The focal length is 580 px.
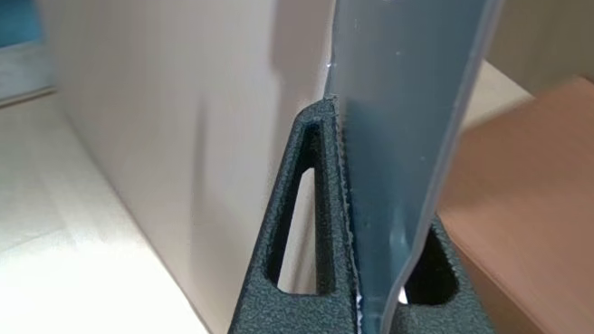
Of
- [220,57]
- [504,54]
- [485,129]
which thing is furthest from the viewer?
[504,54]

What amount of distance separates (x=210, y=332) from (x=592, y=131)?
2.387 feet

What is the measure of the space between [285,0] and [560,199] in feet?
1.413

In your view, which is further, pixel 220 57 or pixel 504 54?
pixel 504 54

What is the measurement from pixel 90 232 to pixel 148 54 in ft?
1.725

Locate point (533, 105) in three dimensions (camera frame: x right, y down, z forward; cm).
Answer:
(33.8, -8.9, 84.4)

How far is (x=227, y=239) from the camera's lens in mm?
853

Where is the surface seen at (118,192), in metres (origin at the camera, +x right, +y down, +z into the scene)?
(-0.393, 0.055, 1.269)

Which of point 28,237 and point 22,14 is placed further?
point 22,14

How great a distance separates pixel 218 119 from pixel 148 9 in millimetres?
189

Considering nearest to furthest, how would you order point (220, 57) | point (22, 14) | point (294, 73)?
point (294, 73), point (220, 57), point (22, 14)

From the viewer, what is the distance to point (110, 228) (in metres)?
1.216

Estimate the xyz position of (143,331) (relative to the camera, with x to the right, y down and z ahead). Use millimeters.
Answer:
(-287, 305, 1084)

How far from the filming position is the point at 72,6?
3.476 feet

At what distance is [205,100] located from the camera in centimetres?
73.7

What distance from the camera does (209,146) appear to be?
30.63 inches

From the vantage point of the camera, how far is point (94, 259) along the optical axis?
3.833 feet

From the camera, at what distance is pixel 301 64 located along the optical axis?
0.534 m

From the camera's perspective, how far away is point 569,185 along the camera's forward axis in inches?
29.08

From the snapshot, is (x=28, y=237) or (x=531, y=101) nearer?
(x=531, y=101)

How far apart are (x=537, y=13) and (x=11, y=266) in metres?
1.076

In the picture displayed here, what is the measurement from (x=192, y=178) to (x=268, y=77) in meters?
0.330

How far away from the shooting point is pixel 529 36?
1.007m
